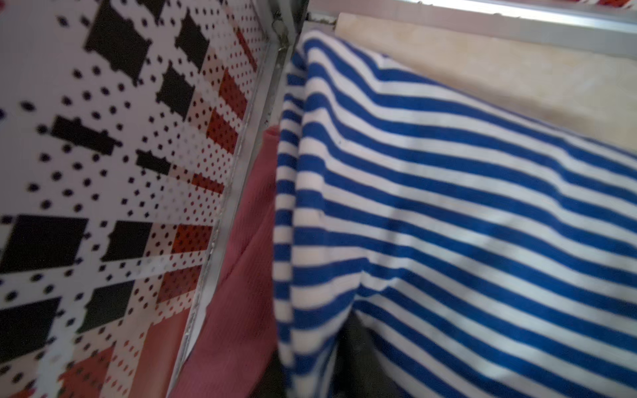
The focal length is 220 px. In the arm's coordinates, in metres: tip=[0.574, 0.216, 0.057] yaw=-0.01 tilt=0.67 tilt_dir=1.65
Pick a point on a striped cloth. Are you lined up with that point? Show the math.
Striped cloth: pixel (516, 247)
Where the gripper would land if lowered straight down: (320, 326)
Error right in the image ≈ 0.073 m
Error up in the image ≈ 0.030 m
Image right, in the arm's axes = (cos(yaw), sin(yaw)) = (cos(-0.01), sin(-0.01)) = (1.000, -0.010)
Image up, in the arm's axes = (-sin(yaw), cos(yaw)) = (0.010, 1.000)
Move = error right × image right + error up × image up = 0.073 × (1.000, -0.010) + 0.030 × (0.010, 1.000) = (0.073, 0.029) m
New position = tip + move = (0.574, 0.216) + (0.073, 0.029) = (0.647, 0.245) m
Distance to move = √(0.073² + 0.029²) = 0.079 m
Lined up (within 0.02 m)? 0.079 ≥ 0.02, so no
